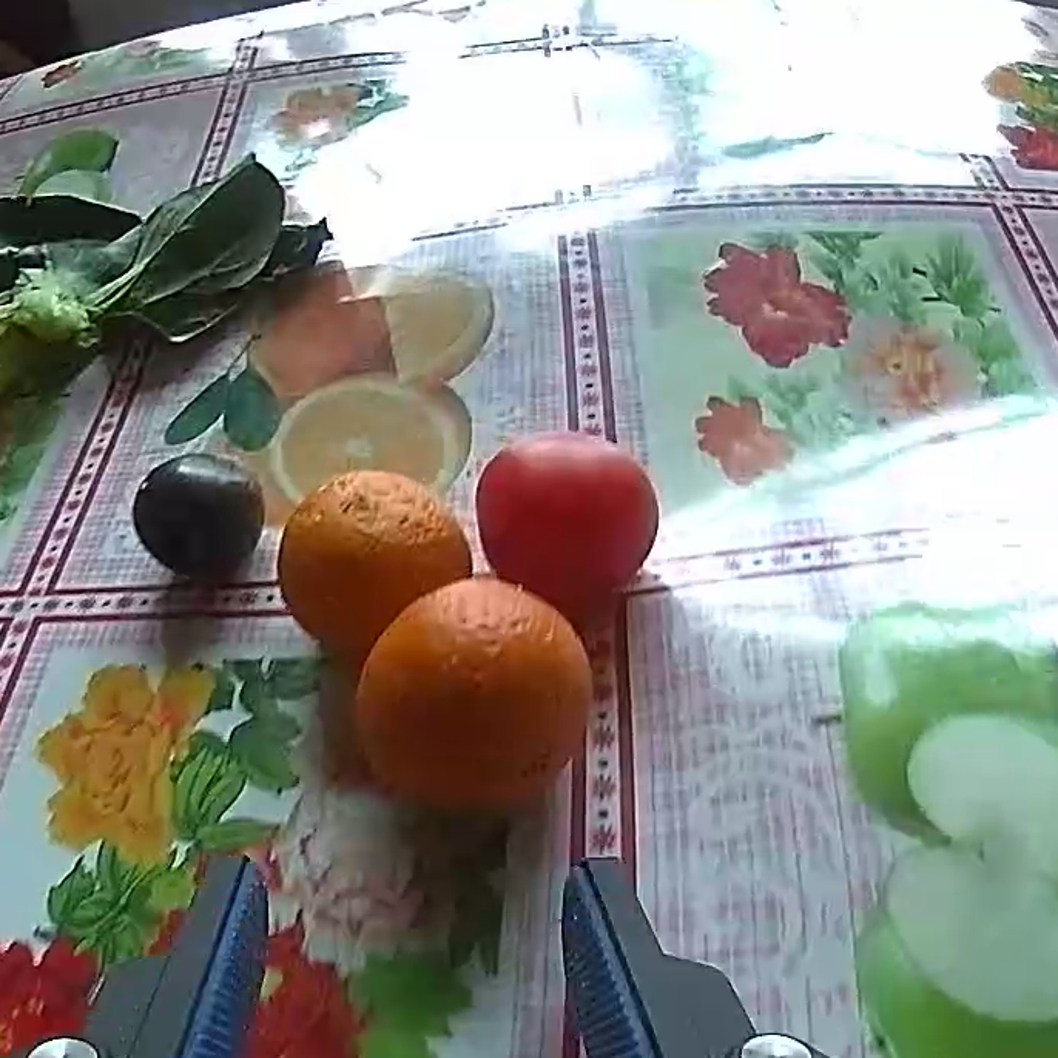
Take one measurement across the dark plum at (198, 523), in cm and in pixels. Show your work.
True span ≈ 2.7 cm
Endpoints: (198, 451), (198, 580)
Span in the image = 580 - 451 = 129 px
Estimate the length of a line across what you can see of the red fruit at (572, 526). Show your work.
True span ≈ 3.4 cm
Endpoints: (478, 474), (642, 566)
Span in the image = sqrt((642 - 478)^2 + (566 - 474)^2) = 188 px
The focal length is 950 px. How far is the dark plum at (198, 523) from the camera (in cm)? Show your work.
Depth = focal length * true span / span in the image = 950 * 2.7 / 129 = 19.9 cm
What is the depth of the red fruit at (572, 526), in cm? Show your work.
Depth = focal length * true span / span in the image = 950 * 3.4 / 188 = 17.2 cm
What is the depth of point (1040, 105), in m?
0.23
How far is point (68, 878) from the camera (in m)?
0.16
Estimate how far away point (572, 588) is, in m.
0.17
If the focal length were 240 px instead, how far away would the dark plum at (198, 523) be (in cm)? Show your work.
Depth = focal length * true span / span in the image = 240 * 2.7 / 129 = 5.0 cm
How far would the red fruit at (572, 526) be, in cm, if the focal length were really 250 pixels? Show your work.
Depth = focal length * true span / span in the image = 250 * 3.4 / 188 = 4.5 cm
